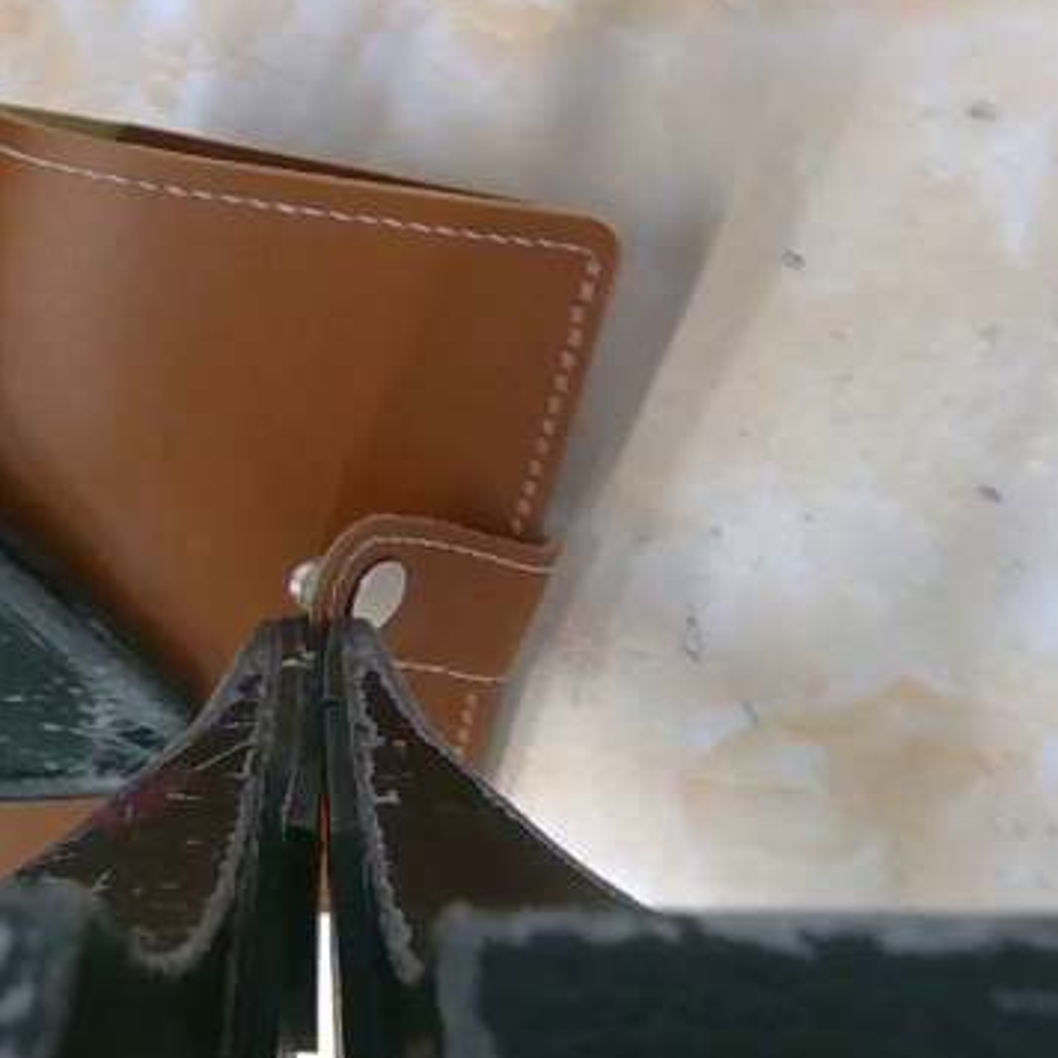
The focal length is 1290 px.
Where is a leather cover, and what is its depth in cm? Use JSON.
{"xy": [263, 370], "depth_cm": 14.7}
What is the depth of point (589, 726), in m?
0.177
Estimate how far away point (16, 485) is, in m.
0.152
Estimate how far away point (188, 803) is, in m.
0.090
